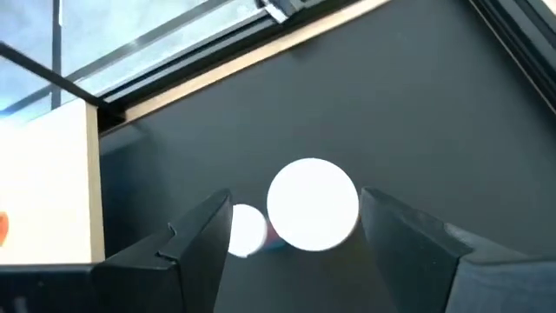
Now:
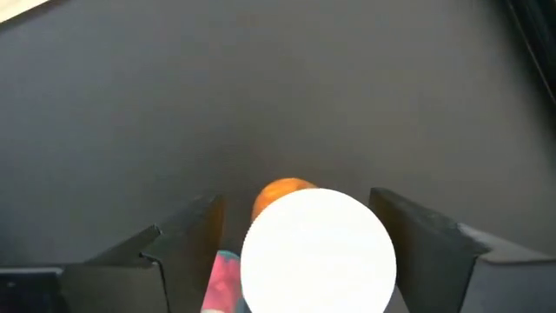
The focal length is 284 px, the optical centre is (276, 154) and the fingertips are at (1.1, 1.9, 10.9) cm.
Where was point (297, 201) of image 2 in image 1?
[296, 168]
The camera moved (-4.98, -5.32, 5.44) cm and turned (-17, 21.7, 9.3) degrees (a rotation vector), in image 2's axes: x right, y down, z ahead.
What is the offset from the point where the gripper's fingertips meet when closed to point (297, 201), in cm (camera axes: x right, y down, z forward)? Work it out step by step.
Same point in image 1: (296, 168)
Lens distortion: small
With the camera's turn undone = (296, 168) rotated by (17, -21.7, -9.3) degrees = (179, 86)
Disparity in x = 179 - 297 = -118 px
Pixels from centre = 179 - 276 = -97 px
Depth = (focal length × move right - pixels from centre × move ahead) / disparity = (284 × (-4.98) - (-97) × 5.44) / (-118) = (-1414.32 - (-527.68)) / (-118) = -886.64 / (-118) = 7.5 cm
Right of the camera = (x - centre x) × depth / focal length = (297 - 276) × 7.5 / 284 = 0.6 cm
Down from the camera = (y - centre y) × depth / focal length = (201 - 154) × 7.5 / 284 = 1.2 cm
Offset = (right, down, depth) - fingertips = (0.6, 1.2, 7.5) - (1.1, 1.9, 10.9) = (-0.5, -0.7, -3.4) cm
Between the fingers? maybe
